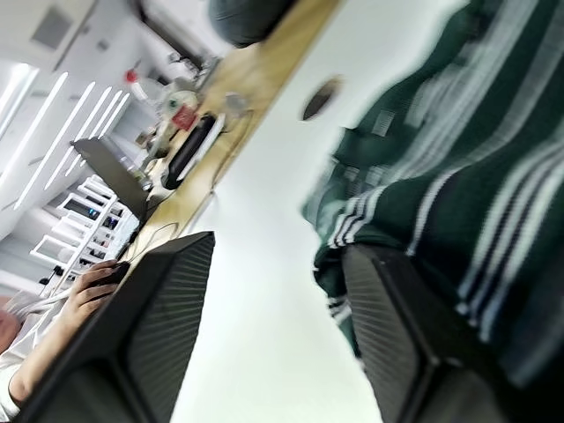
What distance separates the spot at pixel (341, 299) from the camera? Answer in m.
Approx. 0.117 m.
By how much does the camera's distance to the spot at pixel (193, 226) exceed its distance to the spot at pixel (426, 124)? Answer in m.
Approx. 0.239 m.
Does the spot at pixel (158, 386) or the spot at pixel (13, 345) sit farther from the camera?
The spot at pixel (13, 345).
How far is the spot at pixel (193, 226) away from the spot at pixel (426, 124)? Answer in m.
Approx. 0.315 m.
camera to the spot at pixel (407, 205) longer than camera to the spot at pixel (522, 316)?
Yep.
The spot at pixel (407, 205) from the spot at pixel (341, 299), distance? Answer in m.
Approx. 0.049 m.
